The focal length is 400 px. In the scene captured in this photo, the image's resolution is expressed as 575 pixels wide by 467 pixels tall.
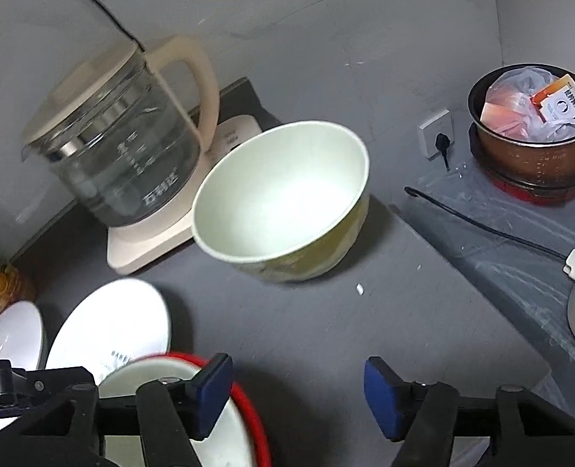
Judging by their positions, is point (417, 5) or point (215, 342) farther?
point (417, 5)

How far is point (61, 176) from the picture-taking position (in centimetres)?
34.8

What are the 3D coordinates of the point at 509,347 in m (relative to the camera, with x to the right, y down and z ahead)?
(0.148, 0.073, 0.225)

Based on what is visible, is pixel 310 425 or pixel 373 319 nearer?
pixel 310 425

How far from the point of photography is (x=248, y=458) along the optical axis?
0.164 meters

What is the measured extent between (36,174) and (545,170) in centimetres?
72.8

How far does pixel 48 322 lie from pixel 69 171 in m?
0.228

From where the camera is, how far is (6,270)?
446mm

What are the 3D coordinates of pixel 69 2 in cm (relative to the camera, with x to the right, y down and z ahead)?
(-26.1, -28.4, 36.3)

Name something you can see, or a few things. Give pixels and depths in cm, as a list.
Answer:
- grey countertop (312, 331): 29.2 cm

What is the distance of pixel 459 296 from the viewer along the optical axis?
0.263 metres

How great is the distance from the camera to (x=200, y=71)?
1.332ft

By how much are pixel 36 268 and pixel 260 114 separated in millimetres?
405

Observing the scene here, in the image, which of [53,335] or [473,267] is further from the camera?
[473,267]

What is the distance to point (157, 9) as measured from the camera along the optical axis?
1.378 feet

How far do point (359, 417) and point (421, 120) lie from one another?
0.642 meters

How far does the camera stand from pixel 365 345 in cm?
26.8

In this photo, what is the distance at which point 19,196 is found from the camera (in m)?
0.465
